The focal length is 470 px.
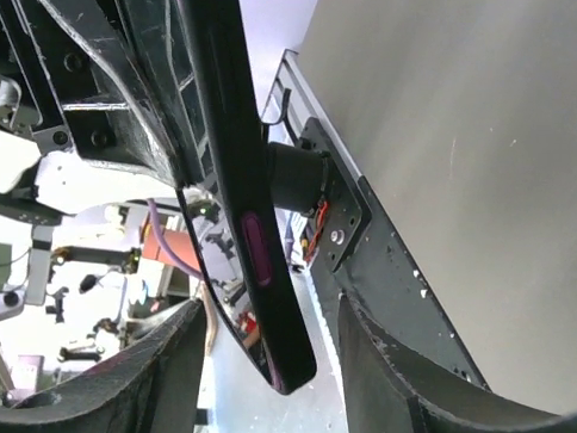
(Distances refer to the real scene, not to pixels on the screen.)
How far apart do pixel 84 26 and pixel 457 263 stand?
23.2cm

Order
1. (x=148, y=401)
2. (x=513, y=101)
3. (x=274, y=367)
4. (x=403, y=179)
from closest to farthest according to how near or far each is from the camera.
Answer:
(x=148, y=401)
(x=274, y=367)
(x=513, y=101)
(x=403, y=179)

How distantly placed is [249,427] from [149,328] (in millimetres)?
2424

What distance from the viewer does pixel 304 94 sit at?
0.596m

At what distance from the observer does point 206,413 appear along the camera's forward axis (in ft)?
2.431

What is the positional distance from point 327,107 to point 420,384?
18.52 inches

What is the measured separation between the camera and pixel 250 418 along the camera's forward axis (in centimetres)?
55.5

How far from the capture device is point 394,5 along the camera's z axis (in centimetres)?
42.4

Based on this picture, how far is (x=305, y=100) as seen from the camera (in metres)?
0.587

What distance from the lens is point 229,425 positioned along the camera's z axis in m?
0.630

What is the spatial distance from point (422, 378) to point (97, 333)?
3161 mm

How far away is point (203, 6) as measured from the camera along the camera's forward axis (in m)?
0.087

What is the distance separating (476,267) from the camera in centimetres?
26.9

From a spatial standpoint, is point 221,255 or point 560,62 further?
point 560,62

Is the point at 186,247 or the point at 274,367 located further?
the point at 186,247

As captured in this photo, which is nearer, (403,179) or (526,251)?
(526,251)

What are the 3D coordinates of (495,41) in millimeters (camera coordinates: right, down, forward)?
(126, -107, 291)

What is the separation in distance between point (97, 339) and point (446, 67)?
9.824ft

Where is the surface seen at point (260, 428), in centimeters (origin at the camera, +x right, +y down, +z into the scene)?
(-3.2, 24.3, 52.0)

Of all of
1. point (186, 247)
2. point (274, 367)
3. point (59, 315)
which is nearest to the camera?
point (274, 367)

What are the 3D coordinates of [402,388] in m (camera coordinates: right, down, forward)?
(0.020, 0.030, 0.079)

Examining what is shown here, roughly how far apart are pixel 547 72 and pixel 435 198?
0.100 meters

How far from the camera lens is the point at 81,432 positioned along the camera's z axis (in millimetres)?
52
